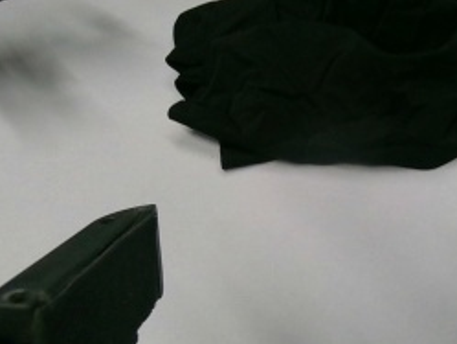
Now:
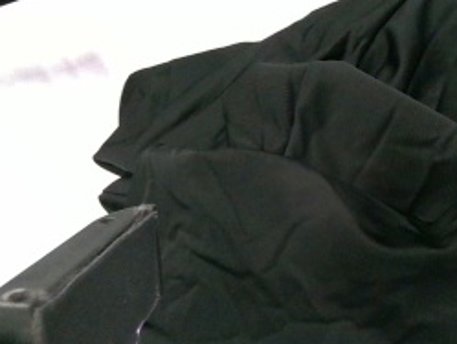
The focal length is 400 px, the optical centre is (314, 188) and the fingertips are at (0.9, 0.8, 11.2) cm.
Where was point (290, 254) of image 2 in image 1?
[331, 78]
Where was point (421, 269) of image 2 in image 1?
[418, 65]
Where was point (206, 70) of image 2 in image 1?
[240, 6]
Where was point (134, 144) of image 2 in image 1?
[195, 48]
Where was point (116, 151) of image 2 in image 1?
[181, 54]
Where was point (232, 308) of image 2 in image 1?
[290, 119]
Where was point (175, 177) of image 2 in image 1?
[243, 45]
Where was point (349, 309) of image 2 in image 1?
[372, 106]
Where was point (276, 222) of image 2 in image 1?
[320, 59]
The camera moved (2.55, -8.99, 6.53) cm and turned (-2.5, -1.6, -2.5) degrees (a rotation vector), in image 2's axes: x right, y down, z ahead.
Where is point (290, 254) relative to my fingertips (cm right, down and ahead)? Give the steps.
In image 1: (331, 78)
Lens distortion: small
With the camera's turn undone = (331, 78) rotated by (2.5, 1.6, 2.5) degrees = (348, 60)
Shift in y = 60 - 254 = -194 px
Pixels from centre = 60 - 188 = -128 px
Depth = (focal length · move down - pixels from centre · move ahead) / shift = (400 · (-8.99) - (-128) · 6.53) / (-194) = (-3596 - (-835.84)) / (-194) = -2760.16 / (-194) = 14.2 cm
Right of the camera = (x - centre x) · depth / focal length = (290 - 314) · 14.2 / 400 = -0.9 cm
Down from the camera = (y - centre y) · depth / focal length = (254 - 188) · 14.2 / 400 = 2.3 cm
Offset = (right, down, depth) - fingertips = (-0.9, 2.3, 14.2) - (0.9, 0.8, 11.2) = (-1.8, 1.5, 3.0) cm
Between the fingers? no
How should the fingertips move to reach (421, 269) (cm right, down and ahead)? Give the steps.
In image 1: (418, 65)
Lens distortion: small
With the camera's turn undone = (418, 65) rotated by (2.5, 1.6, 2.5) degrees = (437, 50)
Shift in y = 50 - 269 = -219 px
Pixels from centre = 50 - 188 = -138 px
Depth = (focal length · move down - pixels from centre · move ahead) / shift = (400 · (-8.99) - (-138) · 6.53) / (-219) = (-3596 - (-901.14)) / (-219) = -2694.86 / (-219) = 12.3 cm
Right of the camera = (x - centre x) · depth / focal length = (421 - 314) · 12.3 / 400 = 3.3 cm
Down from the camera = (y - centre y) · depth / focal length = (269 - 188) · 12.3 / 400 = 2.5 cm
Offset = (right, down, depth) - fingertips = (3.3, 2.5, 12.3) - (0.9, 0.8, 11.2) = (2.4, 1.7, 1.1) cm
Between the fingers? no
